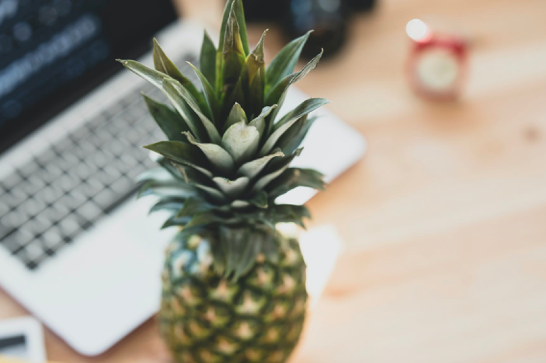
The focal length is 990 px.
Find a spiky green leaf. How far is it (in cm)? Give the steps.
Position in the image: (171, 95)
Opposite edges: (118, 59), (205, 133)
Size in pixels = sqrt((205 - 118)^2 + (133 - 59)^2) = 114 px
Physical size ≈ 6.5 cm
Depth = focal length * physical size / size in pixels = 990 * 6.5 / 114 = 56.4 cm
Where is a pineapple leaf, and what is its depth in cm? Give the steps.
Position in the image: (231, 63)
Opposite edges: (227, 110), (233, 14)
Size in pixels = sqrt((233 - 227)^2 + (110 - 14)^2) = 96 px
Physical size ≈ 5.5 cm
Depth = focal length * physical size / size in pixels = 990 * 5.5 / 96 = 56.7 cm
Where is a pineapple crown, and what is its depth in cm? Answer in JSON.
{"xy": [230, 142], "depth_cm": 56.7}
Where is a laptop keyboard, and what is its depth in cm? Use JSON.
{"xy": [68, 184], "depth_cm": 75.5}
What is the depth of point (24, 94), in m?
0.786
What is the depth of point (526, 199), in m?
0.749
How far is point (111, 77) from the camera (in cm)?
82.4
